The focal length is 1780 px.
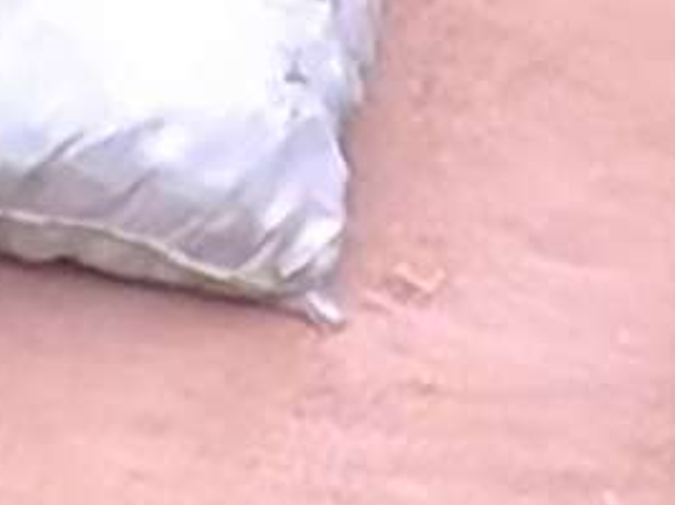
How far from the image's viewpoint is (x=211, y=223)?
1450 mm

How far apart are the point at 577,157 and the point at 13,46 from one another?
1.890ft

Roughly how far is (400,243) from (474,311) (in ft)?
0.348

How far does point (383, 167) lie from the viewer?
1.702 metres

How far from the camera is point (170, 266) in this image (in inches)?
58.13

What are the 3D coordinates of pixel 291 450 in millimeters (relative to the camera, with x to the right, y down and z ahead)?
(-34, 148, 1327)

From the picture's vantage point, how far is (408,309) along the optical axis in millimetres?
1502

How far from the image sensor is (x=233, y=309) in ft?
4.973

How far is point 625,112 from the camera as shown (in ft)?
5.990

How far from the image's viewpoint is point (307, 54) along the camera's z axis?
5.045 ft

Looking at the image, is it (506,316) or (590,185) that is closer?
(506,316)

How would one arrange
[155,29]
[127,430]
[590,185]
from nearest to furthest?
[127,430] < [155,29] < [590,185]

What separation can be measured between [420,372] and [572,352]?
0.124 m

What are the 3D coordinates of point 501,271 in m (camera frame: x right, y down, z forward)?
(0.141, 0.017, 1.556)

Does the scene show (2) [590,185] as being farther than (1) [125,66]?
Yes

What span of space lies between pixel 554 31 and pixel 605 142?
0.224 metres

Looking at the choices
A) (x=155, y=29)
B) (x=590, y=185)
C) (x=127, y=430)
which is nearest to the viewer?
(x=127, y=430)

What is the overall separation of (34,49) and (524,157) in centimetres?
51.4

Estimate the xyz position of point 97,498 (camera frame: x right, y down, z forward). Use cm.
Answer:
(-17.6, 18.2, 129.4)

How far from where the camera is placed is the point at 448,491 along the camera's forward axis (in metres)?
1.295

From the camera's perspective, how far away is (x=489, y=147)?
1.763 metres

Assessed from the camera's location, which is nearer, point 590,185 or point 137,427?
point 137,427

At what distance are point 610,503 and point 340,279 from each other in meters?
0.331
